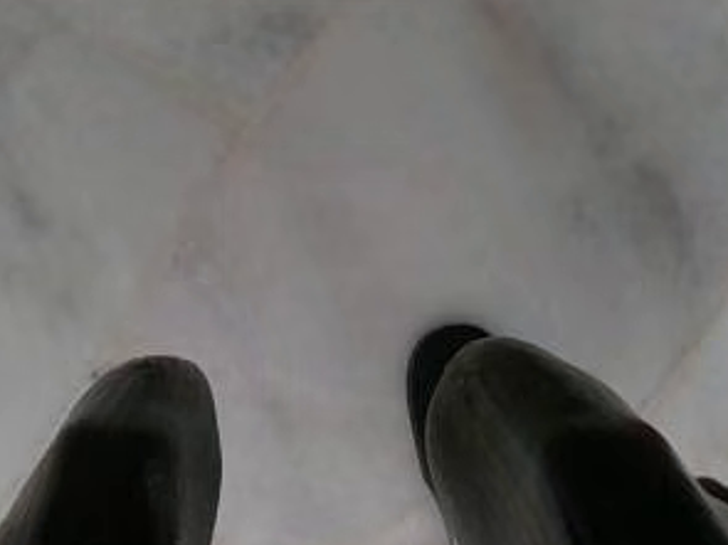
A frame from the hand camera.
how about pixel x=635, y=309, is it farther than 30 cm from the camera
Write 1 for yes and 0 for no. Answer: 1
What's the 3D distance pixel x=716, y=311 to pixel x=652, y=388 in centimeters? Leave out the unit. Answer: 6.2
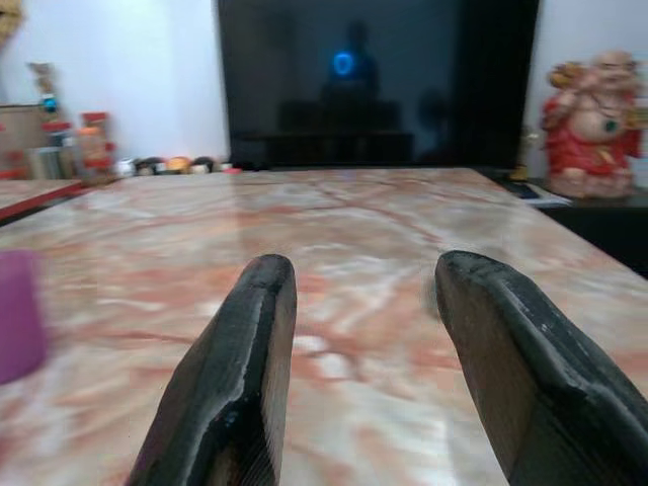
how about pixel x=216, y=256, is it farther than 78 cm from the camera
Write 1 for yes and 0 for no. Answer: 0
What's the 3D distance pixel x=581, y=172 to pixel x=216, y=256 in centimeters? Leave out the unit. Answer: 124.9
